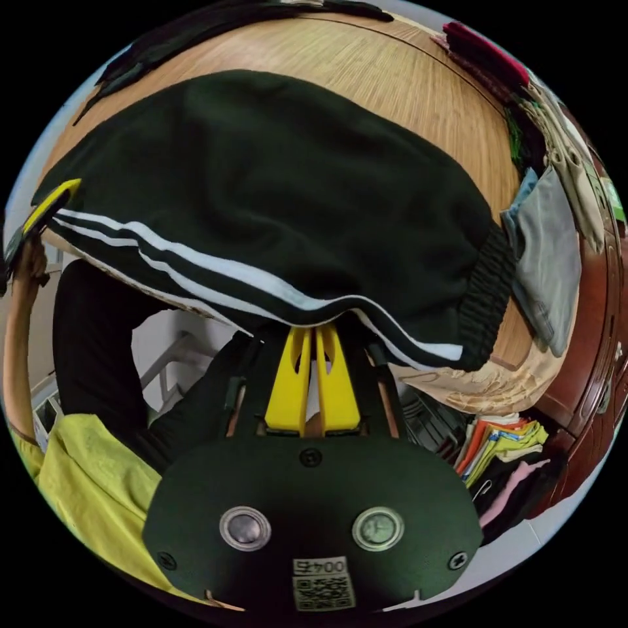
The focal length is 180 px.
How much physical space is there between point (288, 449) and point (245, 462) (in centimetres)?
1.4

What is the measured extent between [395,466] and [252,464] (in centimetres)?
4.2

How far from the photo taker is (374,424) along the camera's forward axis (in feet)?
0.19

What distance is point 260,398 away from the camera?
6.6 centimetres

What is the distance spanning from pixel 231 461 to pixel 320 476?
0.03 metres

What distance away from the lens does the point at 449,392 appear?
266mm

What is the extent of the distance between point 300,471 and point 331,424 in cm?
2.2

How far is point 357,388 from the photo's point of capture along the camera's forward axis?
0.07 meters

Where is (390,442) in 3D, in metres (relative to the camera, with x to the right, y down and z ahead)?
(0.024, 0.039, 0.045)

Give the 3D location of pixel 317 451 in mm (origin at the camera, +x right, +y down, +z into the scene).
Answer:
(1, 40, 46)

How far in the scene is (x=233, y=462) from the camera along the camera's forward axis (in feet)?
0.13

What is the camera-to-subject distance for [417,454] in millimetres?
42

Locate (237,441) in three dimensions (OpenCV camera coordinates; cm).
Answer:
(-2.4, 3.9, 4.6)

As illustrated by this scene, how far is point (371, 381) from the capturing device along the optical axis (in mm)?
73

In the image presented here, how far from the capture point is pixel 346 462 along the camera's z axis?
1.66 inches

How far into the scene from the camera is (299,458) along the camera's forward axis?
1.72 inches
